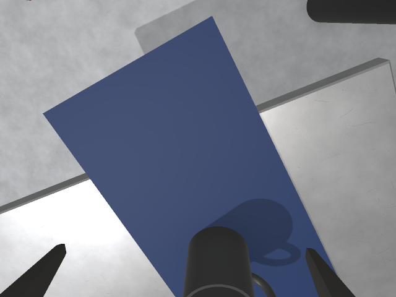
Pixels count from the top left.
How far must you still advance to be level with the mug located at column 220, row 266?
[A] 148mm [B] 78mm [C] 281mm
[A]
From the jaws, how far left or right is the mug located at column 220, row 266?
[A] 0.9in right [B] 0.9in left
[A]
